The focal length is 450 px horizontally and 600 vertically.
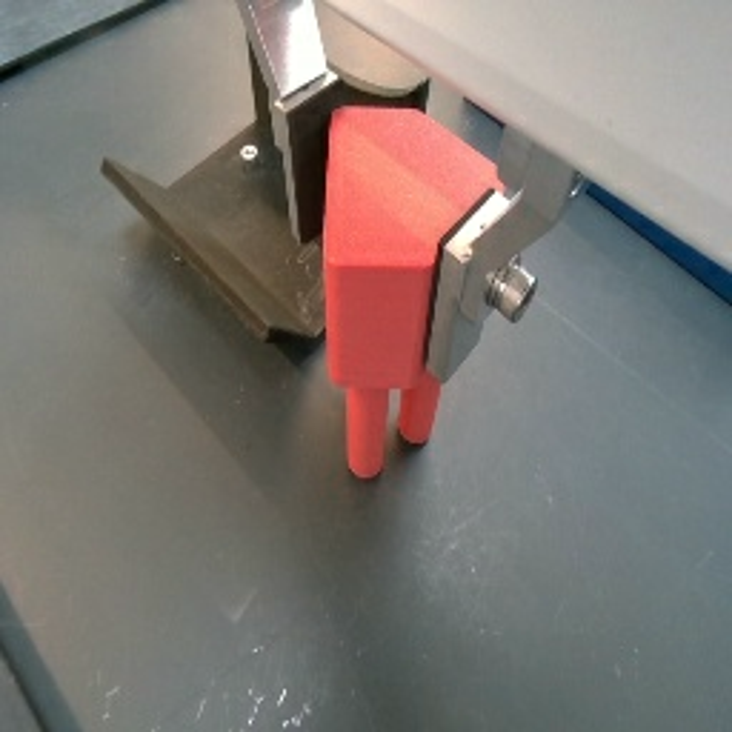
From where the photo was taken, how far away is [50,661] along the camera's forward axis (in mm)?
158

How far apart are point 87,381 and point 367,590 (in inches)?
5.79

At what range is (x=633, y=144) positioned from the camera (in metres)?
0.062

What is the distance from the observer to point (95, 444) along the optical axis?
194 millimetres

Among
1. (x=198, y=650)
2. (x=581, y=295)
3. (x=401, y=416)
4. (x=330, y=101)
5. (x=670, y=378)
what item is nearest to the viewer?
(x=330, y=101)

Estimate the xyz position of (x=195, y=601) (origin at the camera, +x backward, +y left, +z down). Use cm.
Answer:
(-16.9, 6.2, 6.7)

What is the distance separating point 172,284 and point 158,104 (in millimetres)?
126

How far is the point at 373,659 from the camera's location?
16.4cm

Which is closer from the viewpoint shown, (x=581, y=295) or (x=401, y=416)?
(x=401, y=416)

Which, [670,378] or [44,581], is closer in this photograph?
[44,581]

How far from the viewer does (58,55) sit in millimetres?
317

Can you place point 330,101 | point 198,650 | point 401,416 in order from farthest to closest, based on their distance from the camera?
point 401,416 → point 198,650 → point 330,101

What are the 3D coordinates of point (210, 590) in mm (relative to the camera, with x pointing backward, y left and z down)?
(-171, 57, 65)

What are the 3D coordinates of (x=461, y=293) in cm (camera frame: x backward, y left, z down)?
(-11.7, -2.7, -1.4)

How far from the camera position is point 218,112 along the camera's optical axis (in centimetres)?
29.8

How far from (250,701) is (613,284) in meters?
0.239

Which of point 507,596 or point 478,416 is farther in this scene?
point 478,416

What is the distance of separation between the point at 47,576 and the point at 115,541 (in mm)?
25

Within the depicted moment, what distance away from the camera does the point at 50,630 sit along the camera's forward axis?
0.162 m

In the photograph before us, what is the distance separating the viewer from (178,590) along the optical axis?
0.558 ft

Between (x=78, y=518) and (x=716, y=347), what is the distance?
31.3 centimetres

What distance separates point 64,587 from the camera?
168 mm

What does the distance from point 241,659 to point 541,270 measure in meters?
0.210
